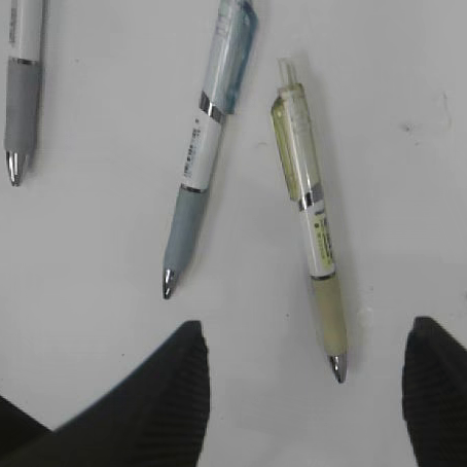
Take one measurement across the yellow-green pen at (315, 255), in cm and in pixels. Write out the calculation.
Physical size: about 14.9 cm
Endpoints: (280, 60), (339, 381)
Apparent size = sqrt((339 - 280)^2 + (381 - 60)^2) = 326 px
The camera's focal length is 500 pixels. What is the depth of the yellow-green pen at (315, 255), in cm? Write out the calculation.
Depth = focal length * physical size / apparent size = 500 * 14.9 / 326 = 22.9 cm
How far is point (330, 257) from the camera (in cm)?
22.8
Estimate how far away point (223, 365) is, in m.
0.252
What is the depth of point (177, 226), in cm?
22.7
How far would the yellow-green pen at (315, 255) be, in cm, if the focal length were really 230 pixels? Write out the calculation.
Depth = focal length * physical size / apparent size = 230 * 14.9 / 326 = 10.5 cm
